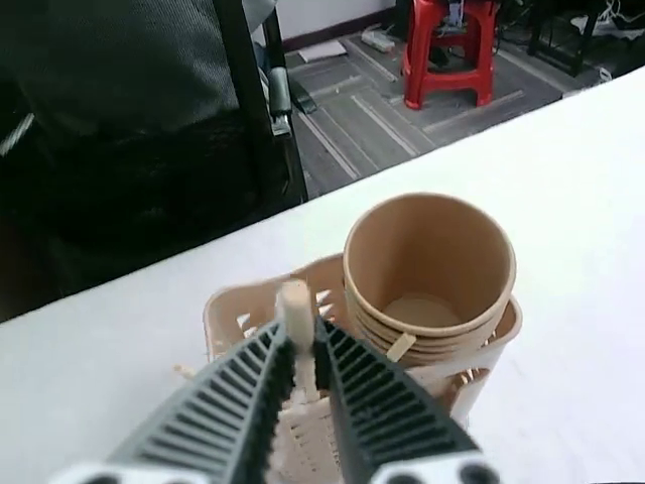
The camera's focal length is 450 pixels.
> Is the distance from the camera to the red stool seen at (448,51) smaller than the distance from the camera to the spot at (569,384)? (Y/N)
N
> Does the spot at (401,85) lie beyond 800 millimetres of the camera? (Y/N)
Y
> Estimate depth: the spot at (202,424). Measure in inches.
3.6 inches
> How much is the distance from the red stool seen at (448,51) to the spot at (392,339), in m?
1.877 metres
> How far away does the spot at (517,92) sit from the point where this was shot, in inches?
69.9 inches
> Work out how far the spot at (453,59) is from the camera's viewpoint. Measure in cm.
181.9 centimetres
